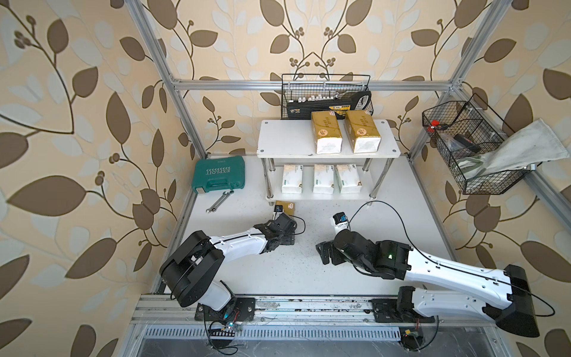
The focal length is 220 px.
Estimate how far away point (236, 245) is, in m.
0.527
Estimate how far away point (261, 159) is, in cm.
78.6
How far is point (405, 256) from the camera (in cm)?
50.8
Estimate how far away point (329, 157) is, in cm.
75.6
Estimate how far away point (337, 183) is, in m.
1.027
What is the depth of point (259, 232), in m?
0.639
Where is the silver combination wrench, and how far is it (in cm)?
(212, 209), 101.1 cm
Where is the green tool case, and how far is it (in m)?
(227, 173), 1.088 m
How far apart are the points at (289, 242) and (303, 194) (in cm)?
24.6
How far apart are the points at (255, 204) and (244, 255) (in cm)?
47.9
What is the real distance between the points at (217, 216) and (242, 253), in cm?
49.1
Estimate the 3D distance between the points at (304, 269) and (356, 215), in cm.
34.3
